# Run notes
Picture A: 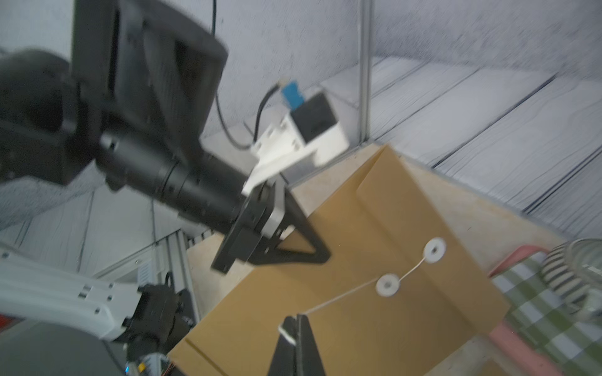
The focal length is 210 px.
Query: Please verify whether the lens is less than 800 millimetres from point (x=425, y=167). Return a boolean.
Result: True
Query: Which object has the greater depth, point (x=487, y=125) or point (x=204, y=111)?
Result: point (x=487, y=125)
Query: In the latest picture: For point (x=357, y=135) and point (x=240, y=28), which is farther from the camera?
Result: point (x=357, y=135)
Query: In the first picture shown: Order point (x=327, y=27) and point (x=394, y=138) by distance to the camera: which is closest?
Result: point (x=327, y=27)
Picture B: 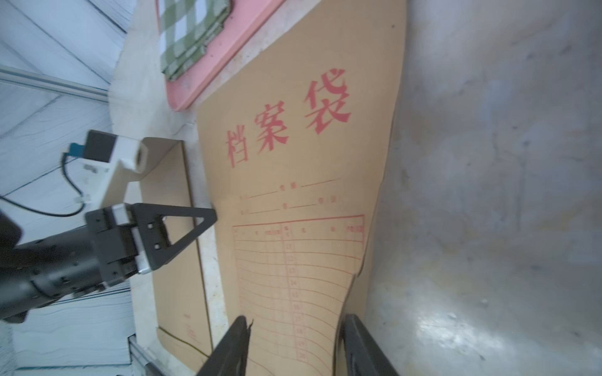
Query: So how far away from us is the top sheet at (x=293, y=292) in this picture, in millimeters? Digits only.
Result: 179
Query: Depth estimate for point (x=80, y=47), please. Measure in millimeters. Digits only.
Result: 515
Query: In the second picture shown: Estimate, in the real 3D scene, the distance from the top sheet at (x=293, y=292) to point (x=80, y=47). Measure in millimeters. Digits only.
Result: 752
